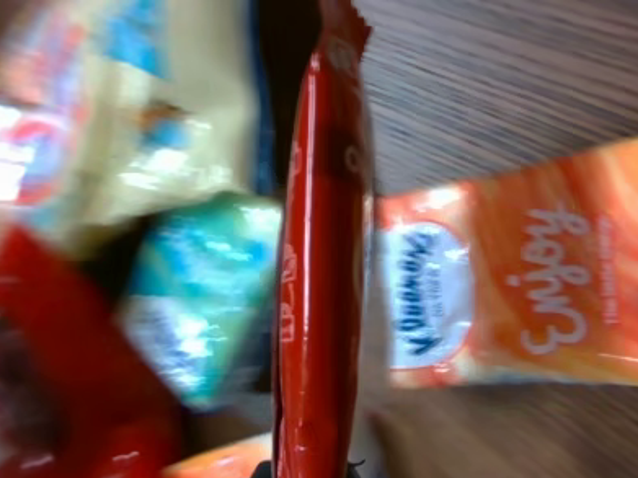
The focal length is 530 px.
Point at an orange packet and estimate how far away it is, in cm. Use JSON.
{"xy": [563, 276], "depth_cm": 10.8}
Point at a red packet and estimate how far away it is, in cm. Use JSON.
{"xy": [328, 225], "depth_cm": 7.5}
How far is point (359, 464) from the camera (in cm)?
17.0
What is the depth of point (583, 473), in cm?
13.4
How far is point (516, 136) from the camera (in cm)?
14.3
